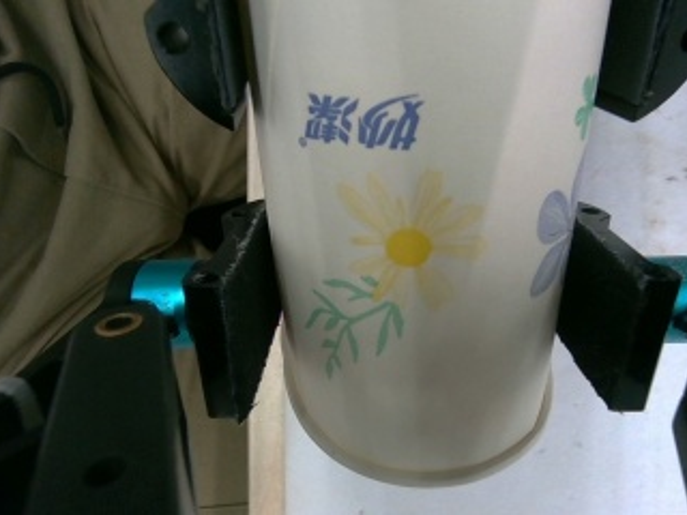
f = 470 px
Estimate how far from the lens the paper cup at (413, 224) is.
(A) 4.0 cm
(B) 5.8 cm
Answer: (B) 5.8 cm
Compute the depth of the point at (569, 99) in camera coordinates.
(A) 2.6 cm
(B) 5.6 cm
Answer: (B) 5.6 cm
Which is at less depth: the point at (215, 149) or the point at (26, 95)?
(A) the point at (215, 149)
(B) the point at (26, 95)
Answer: (B) the point at (26, 95)
What's the 3D distance the point at (569, 99) to the paper cup at (413, 224)?
Answer: 2.5 cm
Estimate the distance between the camera and the point at (275, 129).
(A) 6.2 cm
(B) 13.5 cm
Answer: (A) 6.2 cm
If you measured from the camera, would the point at (351, 46) or the point at (353, 410) be closer?
(A) the point at (353, 410)
(B) the point at (351, 46)
Answer: (B) the point at (351, 46)
What is the depth value of the point at (574, 473)?
(A) 26.8 cm
(B) 16.9 cm
(C) 10.7 cm
Answer: (B) 16.9 cm
